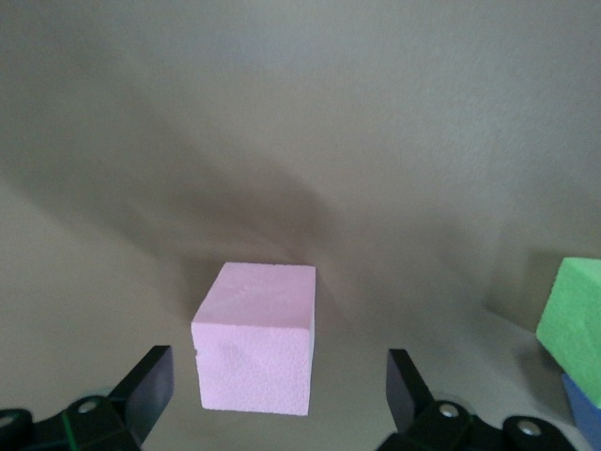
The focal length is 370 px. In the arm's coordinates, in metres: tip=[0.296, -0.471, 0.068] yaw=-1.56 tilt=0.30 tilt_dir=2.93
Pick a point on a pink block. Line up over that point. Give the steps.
Pink block: pixel (254, 323)
Where the gripper would land: (283, 348)
Gap right in the image ≈ -0.015 m
Gap up in the image ≈ 0.012 m
Image right, in the arm's axes = (cos(yaw), sin(yaw)) = (cos(-1.56), sin(-1.56)) = (0.011, -1.000)
Image up, in the arm's axes = (-sin(yaw), cos(yaw)) = (1.000, 0.011)
Move = gap right × image right + gap up × image up = -0.015 × (0.011, -1.000) + 0.012 × (1.000, 0.011) = (0.012, 0.015) m
Goal = tip + move = (0.296, -0.471) + (0.012, 0.015) = (0.308, -0.456) m
Length of the move = √(0.012² + 0.015²) = 0.019 m
Lined up before the move (within 0.02 m)? 0.019 < 0.02, so yes
